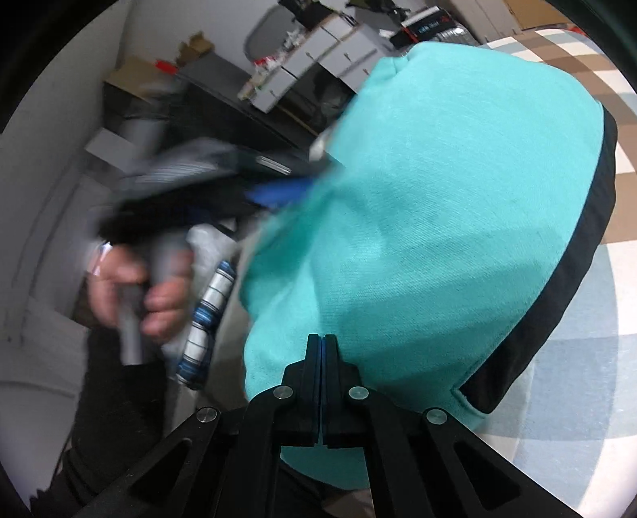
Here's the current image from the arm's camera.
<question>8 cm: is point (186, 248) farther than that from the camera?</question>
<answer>yes</answer>
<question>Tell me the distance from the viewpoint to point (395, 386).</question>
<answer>9.1 cm</answer>
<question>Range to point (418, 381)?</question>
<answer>8.7 cm</answer>
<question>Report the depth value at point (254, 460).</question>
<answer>4.3 cm</answer>
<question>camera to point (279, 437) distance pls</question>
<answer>6.0 cm</answer>
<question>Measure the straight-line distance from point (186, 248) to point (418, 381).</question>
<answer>16.2 cm</answer>
